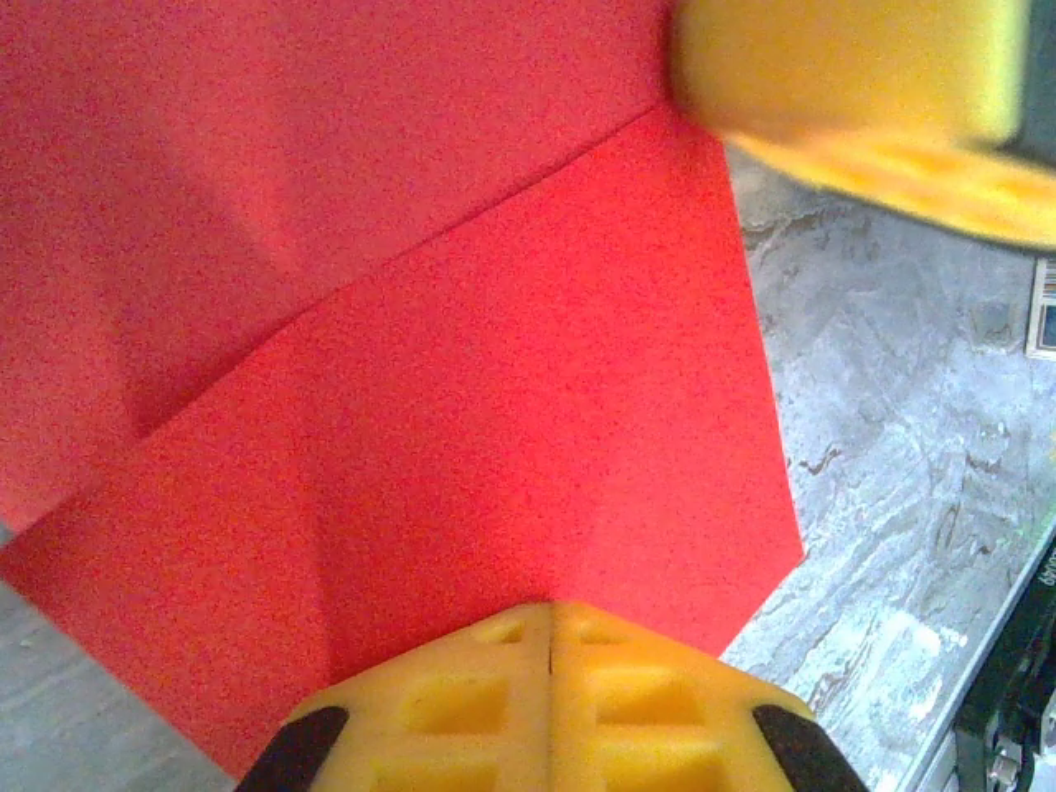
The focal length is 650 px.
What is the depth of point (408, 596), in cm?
7.7
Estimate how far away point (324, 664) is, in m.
0.07
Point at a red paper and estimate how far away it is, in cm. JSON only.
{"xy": [522, 416], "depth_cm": 8.3}
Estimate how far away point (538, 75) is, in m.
0.08
